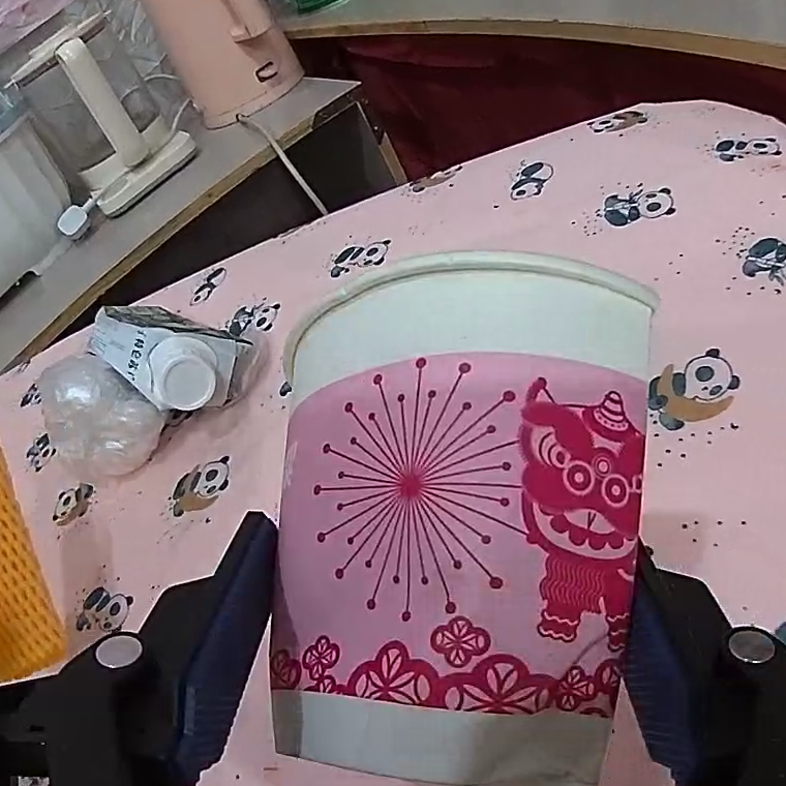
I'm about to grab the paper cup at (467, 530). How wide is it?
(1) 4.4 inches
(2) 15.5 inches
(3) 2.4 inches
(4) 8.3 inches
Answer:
3
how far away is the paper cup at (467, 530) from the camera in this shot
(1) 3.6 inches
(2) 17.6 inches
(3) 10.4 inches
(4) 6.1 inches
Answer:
1
